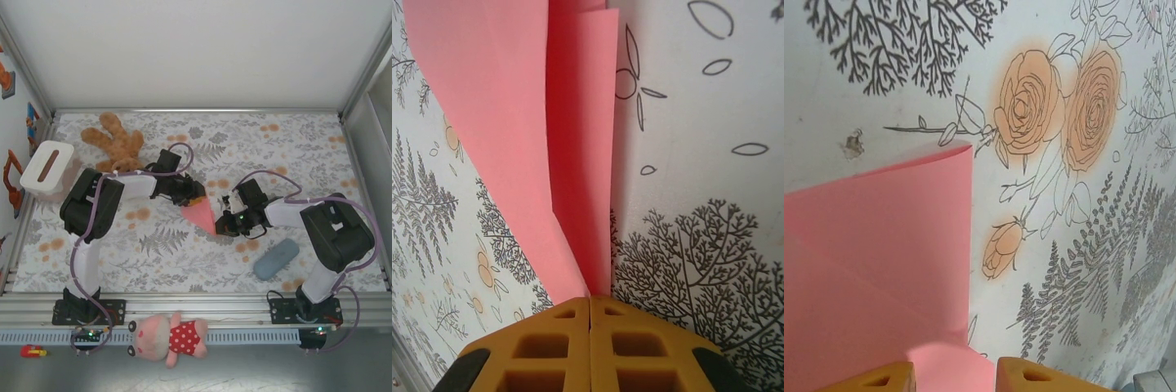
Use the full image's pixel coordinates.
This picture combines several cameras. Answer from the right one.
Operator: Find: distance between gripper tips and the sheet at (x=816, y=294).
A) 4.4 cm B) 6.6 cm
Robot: A) 4.4 cm
